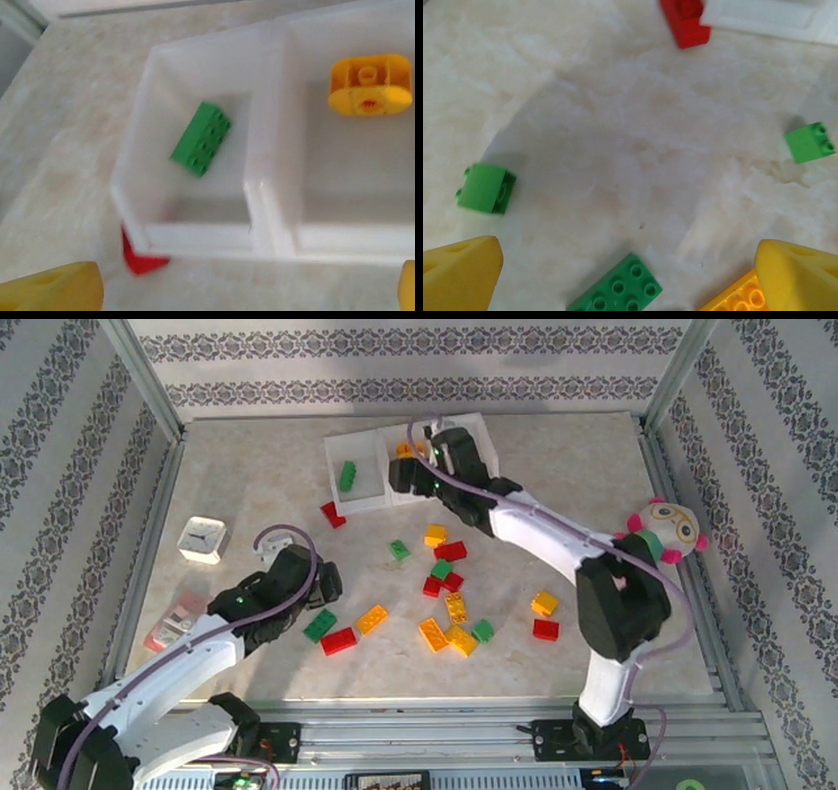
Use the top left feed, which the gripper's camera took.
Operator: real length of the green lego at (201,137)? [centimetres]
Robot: Roughly 6.4 cm.
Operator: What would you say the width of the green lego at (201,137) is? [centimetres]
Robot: Roughly 3.4 cm.
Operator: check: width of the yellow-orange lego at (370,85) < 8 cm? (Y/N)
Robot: Y.
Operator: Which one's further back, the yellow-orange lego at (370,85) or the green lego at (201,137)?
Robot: The green lego.
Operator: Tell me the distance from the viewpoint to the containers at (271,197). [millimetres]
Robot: Roughly 224 mm.
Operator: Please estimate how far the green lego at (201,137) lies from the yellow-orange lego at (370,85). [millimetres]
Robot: Roughly 149 mm.
